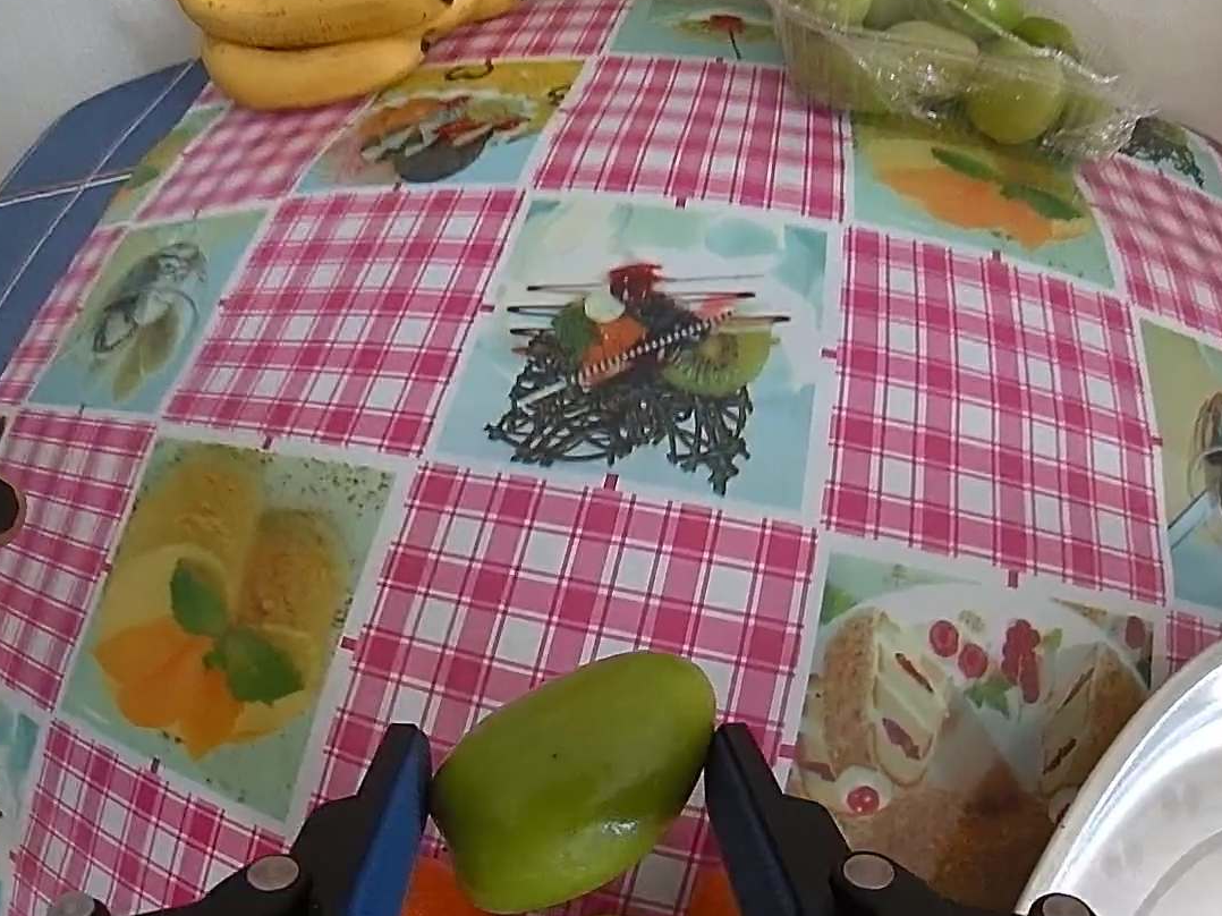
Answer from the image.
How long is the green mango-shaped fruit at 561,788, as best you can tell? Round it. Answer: 5 centimeters.
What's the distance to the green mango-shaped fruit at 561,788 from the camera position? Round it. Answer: 11 centimeters.
